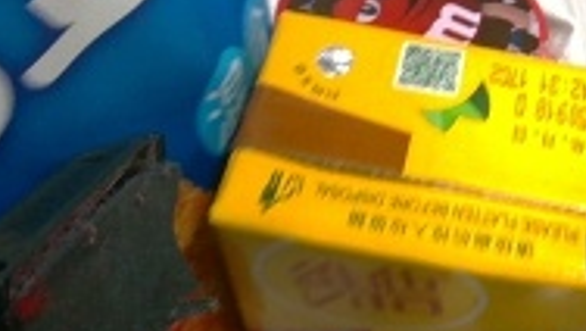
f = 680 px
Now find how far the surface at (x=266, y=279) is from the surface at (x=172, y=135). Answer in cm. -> 2.7 centimeters
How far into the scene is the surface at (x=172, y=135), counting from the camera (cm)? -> 9.2 centimeters
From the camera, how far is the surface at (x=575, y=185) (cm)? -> 9.0 centimeters
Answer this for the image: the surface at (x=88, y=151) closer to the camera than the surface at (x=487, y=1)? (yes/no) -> Yes
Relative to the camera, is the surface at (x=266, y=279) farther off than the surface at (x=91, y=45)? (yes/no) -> Yes
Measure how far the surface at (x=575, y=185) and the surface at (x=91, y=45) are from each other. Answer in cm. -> 6.4 centimeters
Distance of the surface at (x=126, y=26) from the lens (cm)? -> 8.1 centimeters
